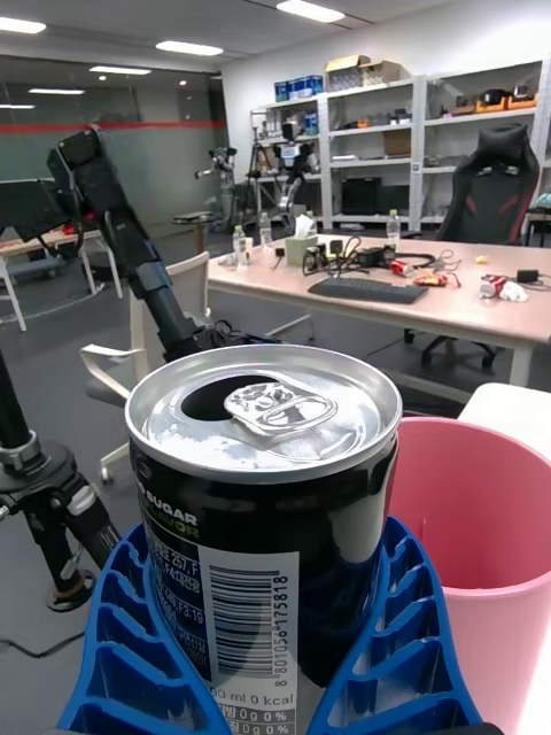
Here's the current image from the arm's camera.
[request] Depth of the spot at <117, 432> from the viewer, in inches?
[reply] 96.3
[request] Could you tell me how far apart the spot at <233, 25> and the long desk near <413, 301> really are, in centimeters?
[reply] 624.6
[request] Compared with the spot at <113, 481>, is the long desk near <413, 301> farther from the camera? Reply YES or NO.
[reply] NO
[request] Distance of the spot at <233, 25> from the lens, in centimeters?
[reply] 594.5
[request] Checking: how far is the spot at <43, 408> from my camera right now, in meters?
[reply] 2.777
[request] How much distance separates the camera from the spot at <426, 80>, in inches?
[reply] 231.6
